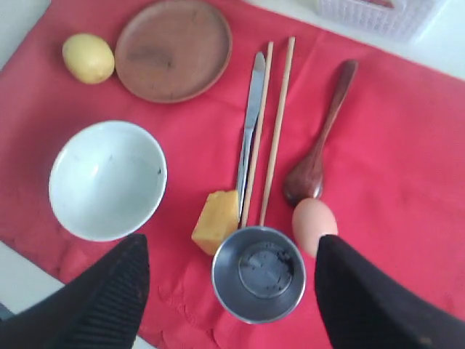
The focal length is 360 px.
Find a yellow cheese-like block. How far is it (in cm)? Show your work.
Location: (219, 219)
Edge pixels: (205, 252), (231, 190)
Size in the image = √((231 - 205)² + (252 - 190)²) = 67 px
True size ≈ 7.0 cm
Distance = focal length × true size / size in the image = 360 × 7.0 / 67 = 37.6 cm
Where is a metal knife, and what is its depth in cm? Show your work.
Location: (257, 81)
Edge pixels: (239, 200), (261, 53)
Size in the image = √((261 - 239)² + (200 - 53)²) = 149 px
True size ≈ 17.9 cm
Distance = focal length × true size / size in the image = 360 × 17.9 / 149 = 43.2 cm
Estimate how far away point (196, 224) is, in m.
0.36
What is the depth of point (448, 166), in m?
0.36
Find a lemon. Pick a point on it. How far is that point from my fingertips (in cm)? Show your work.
Where the fingertips would meet: at (235, 261), depth ≈ 12.0 cm
Lemon: at (88, 54), depth ≈ 42.2 cm
Forward = object depth - fingertip depth = 42.2 - 12.0 = 30.2 cm
Right of the fingertips ≈ -16.8 cm
Down from the fingertips ≈ -15.7 cm
Straight-line distance = √(forward² + right² + down²) = √(30.2² + (-16.8)² + (-15.7)²) = 38.0 cm
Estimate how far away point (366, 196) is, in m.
0.37
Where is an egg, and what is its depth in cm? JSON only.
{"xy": [314, 221], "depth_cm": 33.7}
